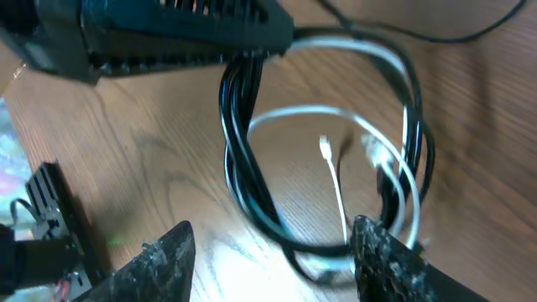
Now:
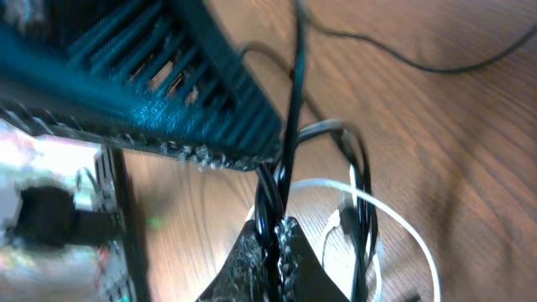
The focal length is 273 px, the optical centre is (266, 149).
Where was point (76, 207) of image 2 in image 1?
[19, 243]
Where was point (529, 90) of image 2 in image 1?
[445, 65]
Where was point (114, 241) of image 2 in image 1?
[75, 272]
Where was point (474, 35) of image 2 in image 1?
[398, 22]
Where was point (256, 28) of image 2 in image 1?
hidden
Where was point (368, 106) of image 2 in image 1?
[320, 92]
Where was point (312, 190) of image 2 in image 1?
[281, 177]
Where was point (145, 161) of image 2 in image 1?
[93, 178]
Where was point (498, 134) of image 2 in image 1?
[429, 104]
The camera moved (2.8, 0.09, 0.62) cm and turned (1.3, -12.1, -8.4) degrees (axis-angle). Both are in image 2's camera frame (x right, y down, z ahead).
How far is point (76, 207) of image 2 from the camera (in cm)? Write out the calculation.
Same point in image 1: (19, 243)
Lens distortion: small
With the camera's turn undone = (19, 243) rotated by (-1.3, 12.1, 8.4) degrees = (98, 207)
Parallax in x = 98 − 76 = 22 px
Pixels from centre = 98 − 266 = -168 px
Depth = (focal length × move right − pixels from centre × move ahead) / parallax = (273 × 2.8 − (-168) × 0.62) / 22 = (764.4 − (-104.16)) / 22 = 868.56 / 22 = 39.5 cm
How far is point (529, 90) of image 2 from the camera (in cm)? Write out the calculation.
Same point in image 1: (445, 65)
Lens distortion: small
With the camera's turn undone = (445, 65) rotated by (-1.3, 12.1, 8.4) degrees = (554, 93)
Parallax in x = 554 − 529 = 25 px
Pixels from centre = 554 − 266 = 288 px
Depth = (focal length × move right − pixels from centre × move ahead) / parallax = (273 × 2.8 − 288 × 0.62) / 25 = (764.4 − 178.56) / 25 = 585.84 / 25 = 23.4 cm
